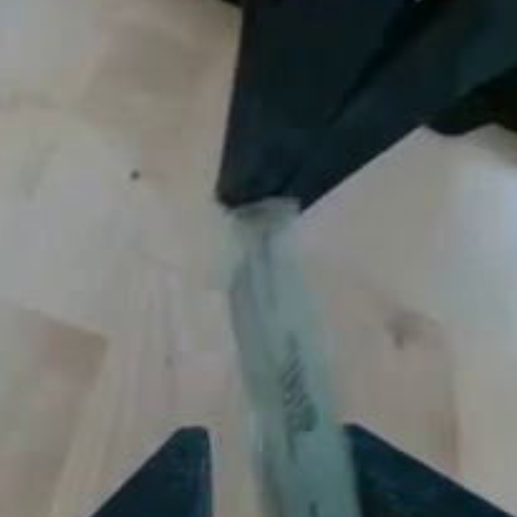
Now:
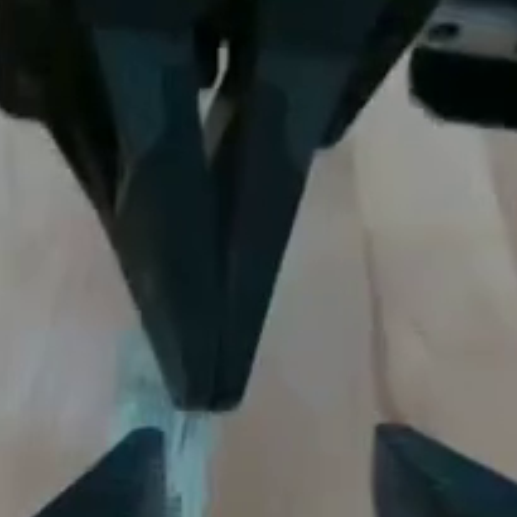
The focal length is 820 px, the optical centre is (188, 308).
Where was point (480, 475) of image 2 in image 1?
on the gripper
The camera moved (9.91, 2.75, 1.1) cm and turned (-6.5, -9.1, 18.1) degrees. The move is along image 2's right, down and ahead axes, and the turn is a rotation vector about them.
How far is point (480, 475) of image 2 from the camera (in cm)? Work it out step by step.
Same point in image 1: it moves with the camera, so can't triangulate
Depth ≈ 8.9 cm
